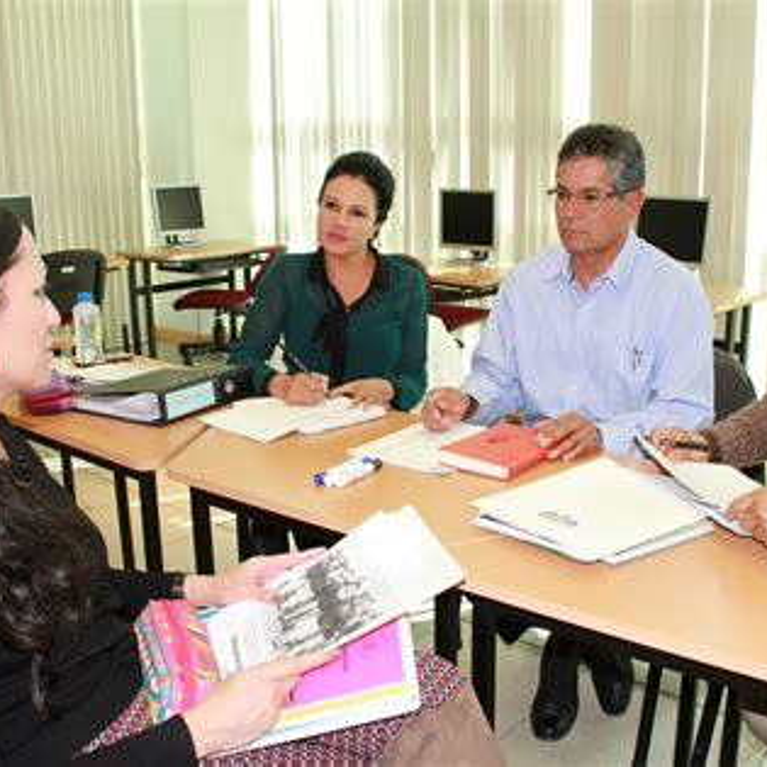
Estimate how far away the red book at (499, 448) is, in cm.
195.4
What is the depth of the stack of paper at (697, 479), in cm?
170.1
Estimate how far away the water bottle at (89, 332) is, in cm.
284.6
